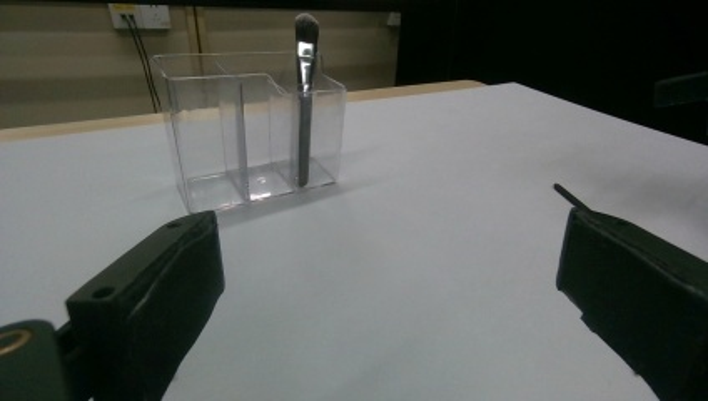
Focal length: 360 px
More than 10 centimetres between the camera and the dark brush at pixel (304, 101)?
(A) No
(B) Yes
(B)
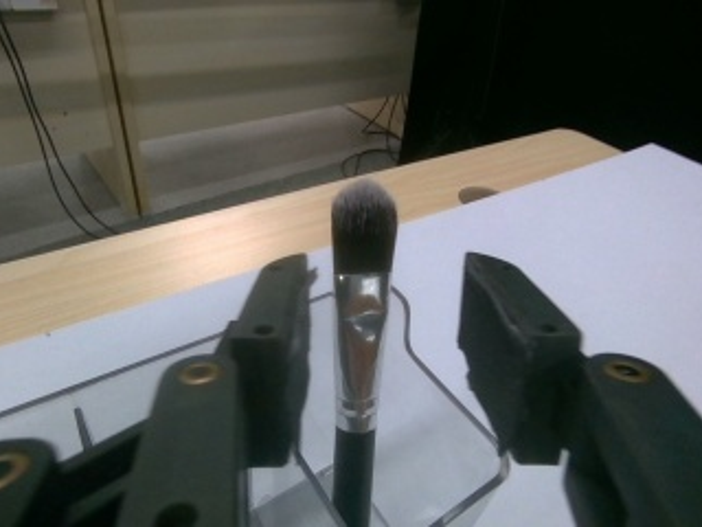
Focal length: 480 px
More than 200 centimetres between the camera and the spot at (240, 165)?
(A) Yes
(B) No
(B)
